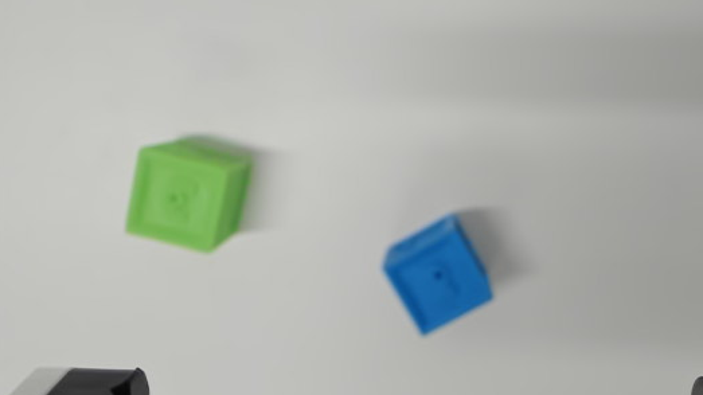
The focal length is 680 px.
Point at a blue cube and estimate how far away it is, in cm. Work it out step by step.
Pixel: (438, 273)
Edge pixels: (415, 232), (460, 316)
Apparent span = √((460 - 415)² + (316 - 232)²) = 95 px
Actual span ≈ 6.5 cm
Depth = focal length · actual span / apparent span = 680 · 6.5 / 95 = 46.5 cm
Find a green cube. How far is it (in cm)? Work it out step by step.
Pixel: (186, 195)
Edge pixels: (133, 178), (246, 204)
Apparent span = √((246 - 133)² + (204 - 178)²) = 116 px
Actual span ≈ 7.6 cm
Depth = focal length · actual span / apparent span = 680 · 7.6 / 116 = 44.6 cm
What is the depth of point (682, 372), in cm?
48.6
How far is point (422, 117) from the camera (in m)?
0.46
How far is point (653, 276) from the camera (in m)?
0.47
